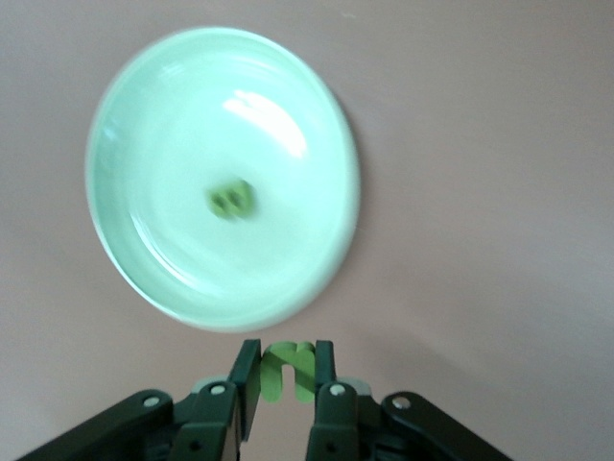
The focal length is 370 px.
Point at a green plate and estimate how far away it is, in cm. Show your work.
Pixel: (223, 181)
Edges: (222, 28), (222, 330)
Size in the image = 330 - 28 = 302 px
True size: about 19.9 cm
Distance = focal length * true size / size in the image = 370 * 19.9 / 302 = 24.4 cm
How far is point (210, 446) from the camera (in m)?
0.085
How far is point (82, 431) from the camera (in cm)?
9.6
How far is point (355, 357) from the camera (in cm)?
26.4
